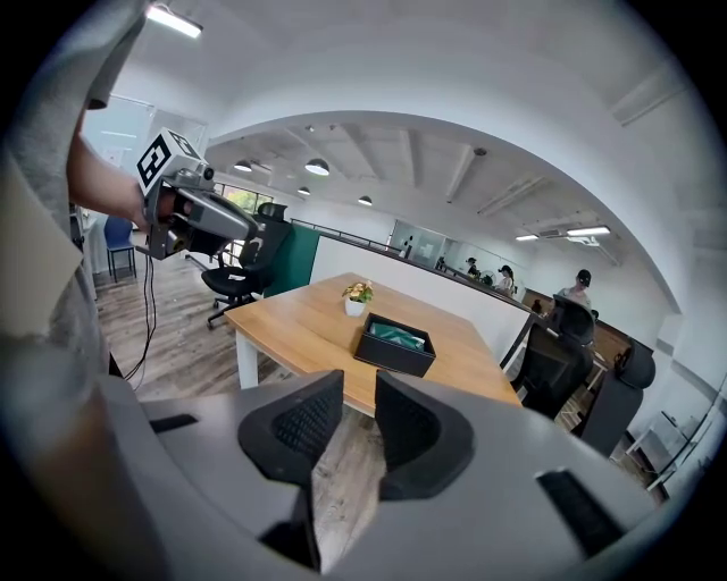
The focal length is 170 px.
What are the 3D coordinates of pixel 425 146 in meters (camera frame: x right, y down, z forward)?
(1.497, -3.519, 3.472)

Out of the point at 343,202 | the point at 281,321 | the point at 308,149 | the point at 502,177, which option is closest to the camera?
the point at 281,321

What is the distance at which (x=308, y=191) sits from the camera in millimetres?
6277

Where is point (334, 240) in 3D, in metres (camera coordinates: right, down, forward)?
(-0.263, -0.399, 1.412)

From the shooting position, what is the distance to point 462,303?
46.45 inches

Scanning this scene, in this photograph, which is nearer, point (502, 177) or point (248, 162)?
point (502, 177)

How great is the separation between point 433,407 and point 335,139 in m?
5.691

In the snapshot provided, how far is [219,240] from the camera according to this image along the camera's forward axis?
0.569 feet

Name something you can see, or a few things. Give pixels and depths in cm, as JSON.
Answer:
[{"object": "box", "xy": [393, 347], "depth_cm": 43.5}]

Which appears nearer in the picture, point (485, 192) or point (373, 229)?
point (485, 192)

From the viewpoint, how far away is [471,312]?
1.166 m

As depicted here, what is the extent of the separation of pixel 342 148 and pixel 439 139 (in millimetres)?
2818

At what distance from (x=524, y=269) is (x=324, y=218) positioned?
26.926 ft

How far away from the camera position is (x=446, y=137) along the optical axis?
2.415m

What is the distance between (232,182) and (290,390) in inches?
285.01

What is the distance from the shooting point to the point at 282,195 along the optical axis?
6.073 metres

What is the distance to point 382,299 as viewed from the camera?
103.7cm

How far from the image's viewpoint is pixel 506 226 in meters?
5.040
